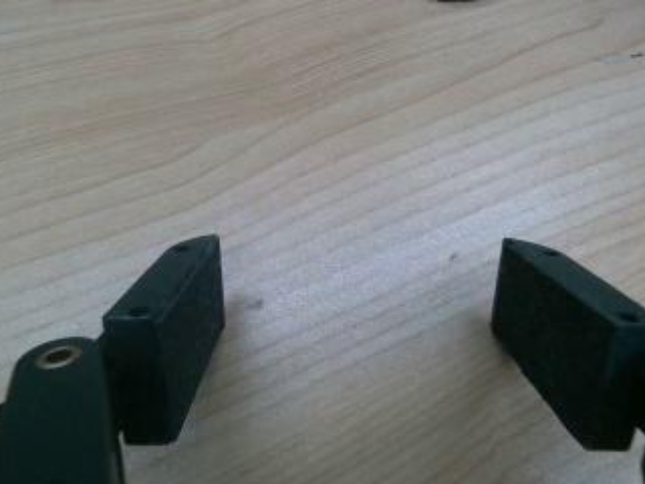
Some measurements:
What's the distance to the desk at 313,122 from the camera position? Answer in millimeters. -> 140 millimeters
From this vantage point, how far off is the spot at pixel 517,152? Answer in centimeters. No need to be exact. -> 13 centimeters
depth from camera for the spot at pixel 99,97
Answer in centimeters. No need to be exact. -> 14 centimeters
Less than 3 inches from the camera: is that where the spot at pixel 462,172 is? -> no
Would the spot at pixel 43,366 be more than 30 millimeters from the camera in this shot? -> yes
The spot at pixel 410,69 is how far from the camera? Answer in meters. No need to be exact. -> 0.15 meters
